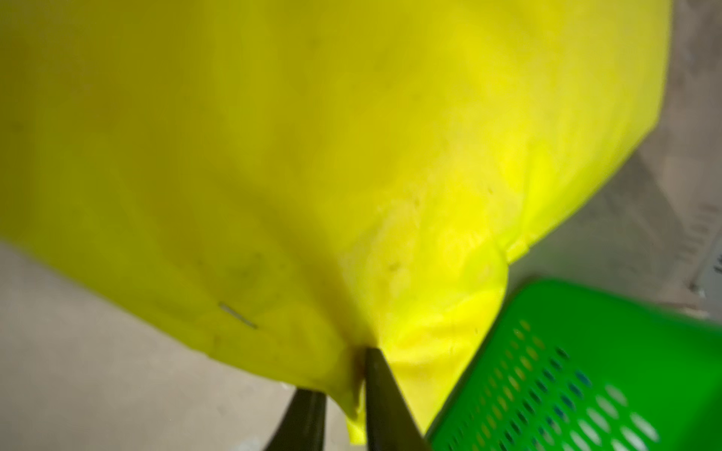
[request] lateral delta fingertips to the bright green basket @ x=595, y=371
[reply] Right 13.1 cm
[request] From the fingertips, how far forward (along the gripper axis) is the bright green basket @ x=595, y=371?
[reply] 2.4 cm
